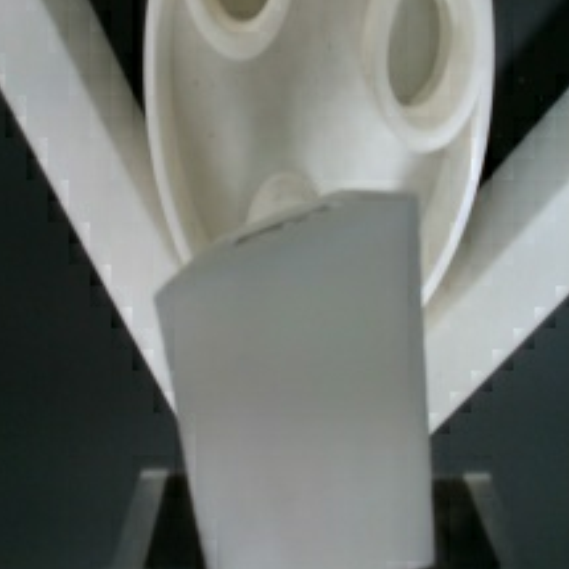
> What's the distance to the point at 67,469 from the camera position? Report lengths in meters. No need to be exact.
0.19 m or so.
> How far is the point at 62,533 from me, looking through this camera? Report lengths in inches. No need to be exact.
8 in from the camera.
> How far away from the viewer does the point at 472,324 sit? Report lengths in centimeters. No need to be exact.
14 cm, roughly.
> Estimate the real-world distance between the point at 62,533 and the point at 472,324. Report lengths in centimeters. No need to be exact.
Close to 18 cm.
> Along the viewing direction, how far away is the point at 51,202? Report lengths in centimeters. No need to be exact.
16 cm.
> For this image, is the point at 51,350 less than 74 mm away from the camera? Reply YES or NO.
NO.
